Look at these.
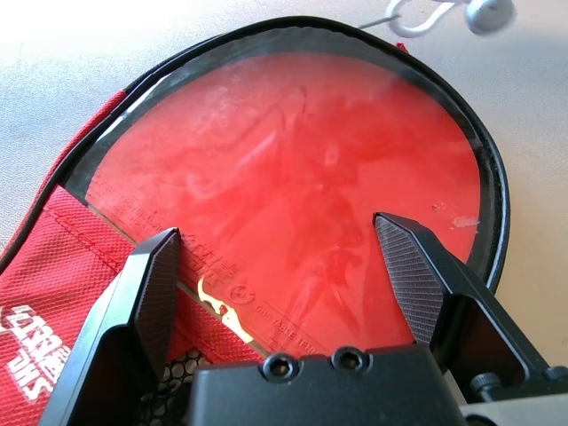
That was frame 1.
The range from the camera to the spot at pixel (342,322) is 11.7 cm.
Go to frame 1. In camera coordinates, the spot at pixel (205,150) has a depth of 14.7 cm.
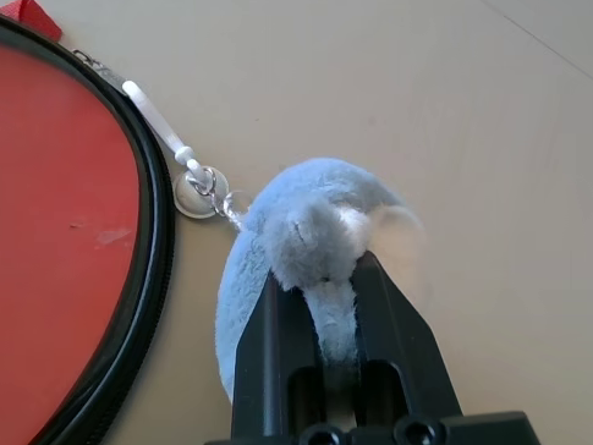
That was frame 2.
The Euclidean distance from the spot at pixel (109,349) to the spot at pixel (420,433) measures 12.9 cm.
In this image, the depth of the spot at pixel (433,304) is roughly 21.9 cm.
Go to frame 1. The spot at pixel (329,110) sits 15.8 cm from the camera.
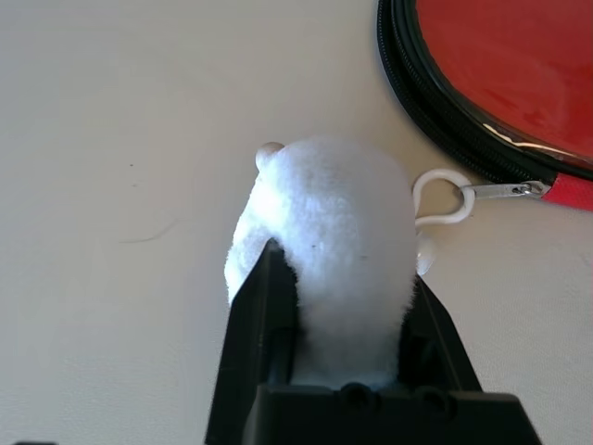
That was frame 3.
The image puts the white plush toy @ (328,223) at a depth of 9.9 cm.
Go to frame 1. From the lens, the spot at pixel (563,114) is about 17.5 cm away.
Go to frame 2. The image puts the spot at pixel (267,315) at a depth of 10.3 cm.
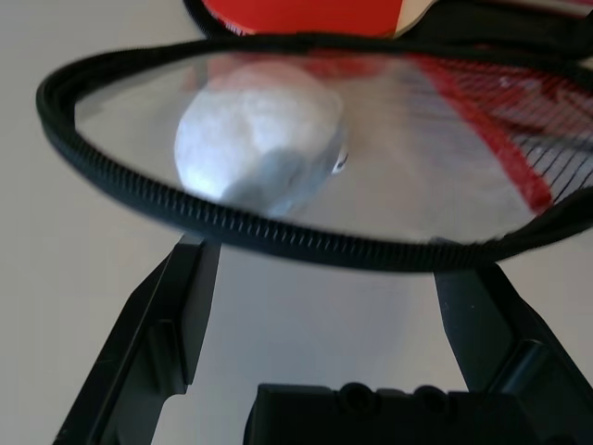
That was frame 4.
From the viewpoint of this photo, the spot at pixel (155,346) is 7.9 cm away.
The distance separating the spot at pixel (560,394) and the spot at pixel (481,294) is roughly 2.6 cm.
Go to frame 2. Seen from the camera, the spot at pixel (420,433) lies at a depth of 6.6 cm.
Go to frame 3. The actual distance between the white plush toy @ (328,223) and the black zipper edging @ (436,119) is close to 9.2 cm.
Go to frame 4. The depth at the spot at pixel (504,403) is 6.1 cm.
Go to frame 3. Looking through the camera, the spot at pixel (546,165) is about 15.4 cm away.
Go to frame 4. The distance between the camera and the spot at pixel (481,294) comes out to 9.2 cm.
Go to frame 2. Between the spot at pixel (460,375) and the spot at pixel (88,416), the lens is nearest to the spot at pixel (88,416).
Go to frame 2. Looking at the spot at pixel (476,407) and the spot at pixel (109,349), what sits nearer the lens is the spot at pixel (109,349).
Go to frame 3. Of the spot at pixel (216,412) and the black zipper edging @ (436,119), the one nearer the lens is the spot at pixel (216,412).
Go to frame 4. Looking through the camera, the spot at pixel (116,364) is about 6.7 cm away.
